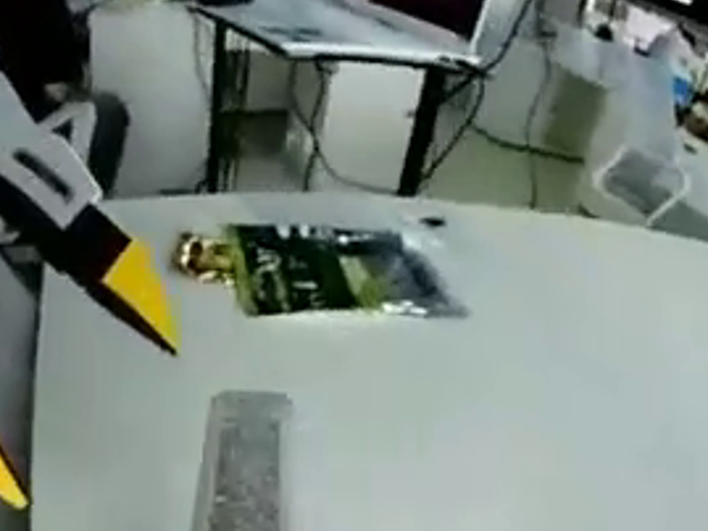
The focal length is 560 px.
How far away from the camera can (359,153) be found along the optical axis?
78.53 inches

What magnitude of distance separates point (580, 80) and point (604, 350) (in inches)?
132.98

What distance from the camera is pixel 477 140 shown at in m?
3.529

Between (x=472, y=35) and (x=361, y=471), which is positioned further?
(x=472, y=35)

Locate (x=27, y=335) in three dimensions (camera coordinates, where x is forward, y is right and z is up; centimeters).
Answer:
(28.3, -18.8, -3.4)

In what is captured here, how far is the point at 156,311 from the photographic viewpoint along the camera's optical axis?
0.203 meters

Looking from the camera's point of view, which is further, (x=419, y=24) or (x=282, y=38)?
(x=419, y=24)

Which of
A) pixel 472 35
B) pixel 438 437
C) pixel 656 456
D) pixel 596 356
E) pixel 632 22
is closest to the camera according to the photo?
pixel 438 437

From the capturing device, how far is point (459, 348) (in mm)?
354

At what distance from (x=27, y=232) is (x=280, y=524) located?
13.7cm

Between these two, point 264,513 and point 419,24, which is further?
point 419,24

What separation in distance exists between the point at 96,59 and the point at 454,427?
1603 millimetres

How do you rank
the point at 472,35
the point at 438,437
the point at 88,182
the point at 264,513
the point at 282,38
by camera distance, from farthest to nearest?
the point at 472,35 > the point at 282,38 > the point at 438,437 > the point at 88,182 > the point at 264,513

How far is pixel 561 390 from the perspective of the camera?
346mm

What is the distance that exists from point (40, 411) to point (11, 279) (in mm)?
101

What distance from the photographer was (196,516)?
12.2 centimetres

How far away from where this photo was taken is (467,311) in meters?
0.394

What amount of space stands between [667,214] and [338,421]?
181.6 centimetres

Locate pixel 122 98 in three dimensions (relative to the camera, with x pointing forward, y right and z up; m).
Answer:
(1.558, -0.667, 0.545)

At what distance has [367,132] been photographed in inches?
76.85

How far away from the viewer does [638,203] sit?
176.2 cm

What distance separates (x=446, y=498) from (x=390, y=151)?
6.088 feet

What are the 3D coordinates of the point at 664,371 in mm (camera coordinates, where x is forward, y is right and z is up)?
(408, 262, -69)
